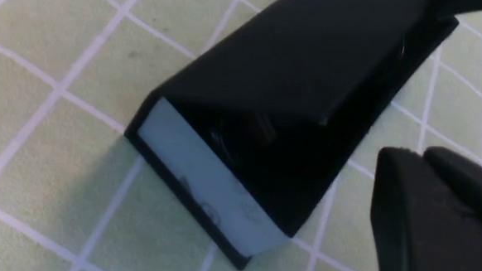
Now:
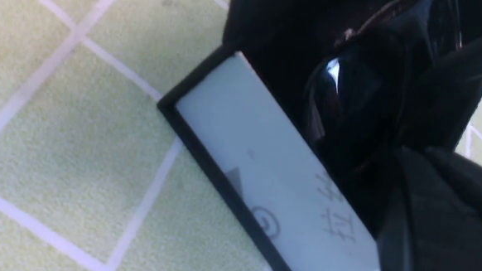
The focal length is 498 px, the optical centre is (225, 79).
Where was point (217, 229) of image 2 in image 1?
[168, 227]
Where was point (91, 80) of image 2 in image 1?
[69, 124]
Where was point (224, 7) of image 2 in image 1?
[181, 51]
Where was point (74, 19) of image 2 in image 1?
[56, 80]
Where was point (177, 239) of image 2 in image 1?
[135, 236]
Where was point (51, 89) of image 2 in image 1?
[39, 134]
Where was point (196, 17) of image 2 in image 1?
[157, 63]
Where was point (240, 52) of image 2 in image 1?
[162, 99]
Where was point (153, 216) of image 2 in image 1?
[116, 220]
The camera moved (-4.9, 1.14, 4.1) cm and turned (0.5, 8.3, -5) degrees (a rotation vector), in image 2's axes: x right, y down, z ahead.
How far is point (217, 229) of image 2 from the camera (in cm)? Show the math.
Match in image 1: (168, 227)
Lens distortion: small
Corrected for the turn = (168, 227) rotated by (-0.5, -8.3, 5) degrees = (79, 227)
Disparity in x = 79 − 217 = -138 px
Pixels from centre = 79 − 225 = -146 px
Depth = (focal length × move right − pixels from centre × move ahead) ÷ disparity = (498 × (-4.9) − (-146) × 4.1) ÷ (-138) = (-2440.2 − (-598.6)) ÷ (-138) = -1841.6 ÷ (-138) = 13.3 cm
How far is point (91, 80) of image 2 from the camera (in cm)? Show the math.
Match in image 1: (69, 124)
Lens distortion: small
Corrected for the turn = (69, 124) rotated by (-0.5, -8.3, 5) degrees = (-18, 113)
Disparity in x = -18 − 91 = -109 px
Pixels from centre = -18 − 225 = -243 px
Depth = (focal length × move right − pixels from centre × move ahead) ÷ disparity = (498 × (-4.9) − (-243) × 4.1) ÷ (-109) = (-2440.2 − (-996.3)) ÷ (-109) = -1443.9 ÷ (-109) = 13.2 cm
